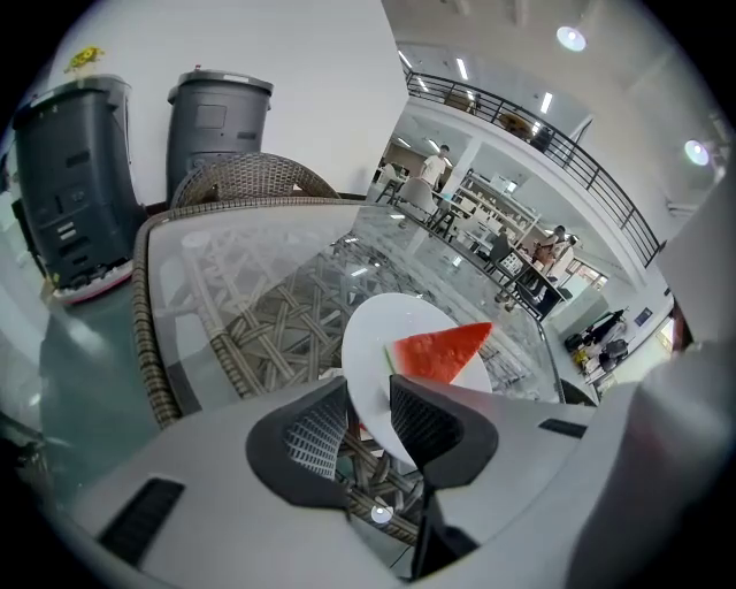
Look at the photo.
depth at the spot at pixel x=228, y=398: 7.4 cm
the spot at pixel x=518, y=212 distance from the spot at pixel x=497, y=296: 439.9 cm
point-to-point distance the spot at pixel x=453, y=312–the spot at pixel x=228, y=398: 25.9 cm
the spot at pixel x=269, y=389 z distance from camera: 9.1 cm
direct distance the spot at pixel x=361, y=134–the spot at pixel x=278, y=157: 206.9 cm
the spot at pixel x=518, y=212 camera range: 295.6 cm
